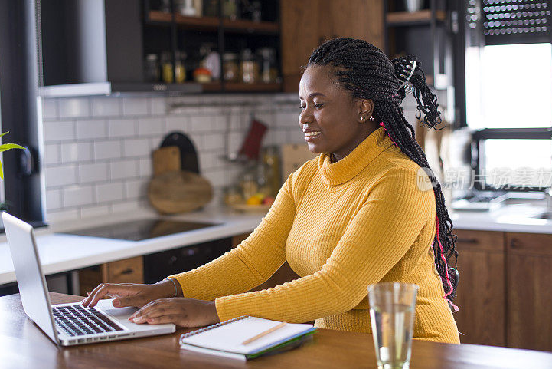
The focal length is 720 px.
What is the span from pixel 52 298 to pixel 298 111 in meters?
2.72

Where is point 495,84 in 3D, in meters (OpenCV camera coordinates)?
(1.28, -0.58, 4.16)

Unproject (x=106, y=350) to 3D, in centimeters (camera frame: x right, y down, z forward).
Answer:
(-35, 35, 150)

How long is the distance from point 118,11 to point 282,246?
1.71 metres

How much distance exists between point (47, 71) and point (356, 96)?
1939 mm

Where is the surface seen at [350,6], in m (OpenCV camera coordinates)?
(0.42, -1.00, 4.01)

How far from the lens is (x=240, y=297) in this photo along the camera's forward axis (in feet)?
5.47

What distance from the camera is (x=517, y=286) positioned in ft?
11.1

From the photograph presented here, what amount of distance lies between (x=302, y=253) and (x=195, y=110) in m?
2.40

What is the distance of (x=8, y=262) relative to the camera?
2.70 meters

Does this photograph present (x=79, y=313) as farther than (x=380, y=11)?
No

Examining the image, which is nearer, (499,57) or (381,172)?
(381,172)

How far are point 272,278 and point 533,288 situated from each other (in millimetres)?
1254

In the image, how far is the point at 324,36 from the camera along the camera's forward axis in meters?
4.09

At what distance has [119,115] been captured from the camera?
3.73 metres

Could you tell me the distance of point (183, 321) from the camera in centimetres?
162

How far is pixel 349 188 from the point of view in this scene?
191 cm

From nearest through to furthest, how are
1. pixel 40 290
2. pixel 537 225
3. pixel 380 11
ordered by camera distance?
pixel 40 290, pixel 537 225, pixel 380 11

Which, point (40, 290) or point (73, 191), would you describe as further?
point (73, 191)

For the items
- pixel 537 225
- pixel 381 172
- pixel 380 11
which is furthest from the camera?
pixel 380 11

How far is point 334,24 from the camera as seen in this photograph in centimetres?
406

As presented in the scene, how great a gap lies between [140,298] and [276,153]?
2783mm

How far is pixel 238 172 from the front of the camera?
14.9 ft
